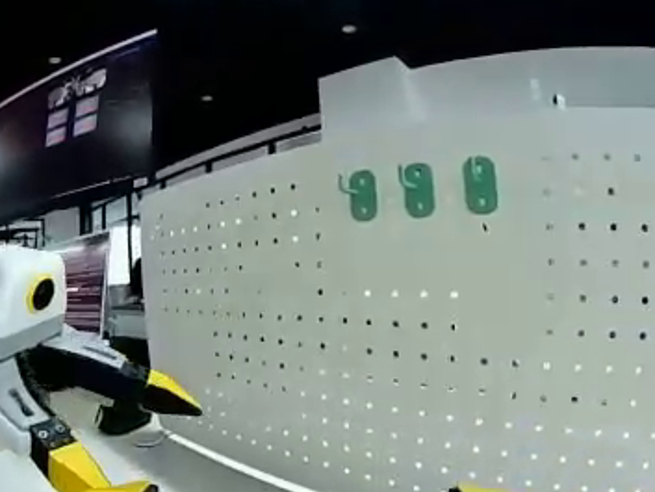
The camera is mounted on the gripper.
<question>Where along the depth axis is the pegboard at (498, 333), counting from the camera (millimeters)?</question>
<answer>Roughly 278 mm.</answer>
<question>Work out how far the surface at (234, 297) is from the camera's viewpoint. (in millimeters)</question>
<answer>Roughly 430 mm.</answer>
<question>Which is closest to the camera between the surface at (303, 210) and the surface at (442, 214)?</question>
<answer>The surface at (442, 214).</answer>
<question>What depth does the camera see the surface at (577, 116) at (millimeters)?</question>
<answer>Roughly 243 mm.</answer>
<question>Depth to the surface at (56, 266), please. (in millimeters)</question>
<answer>Roughly 214 mm.</answer>
<question>What is the depth value of the surface at (496, 164) (millimeters)?</question>
<answer>Roughly 280 mm.</answer>
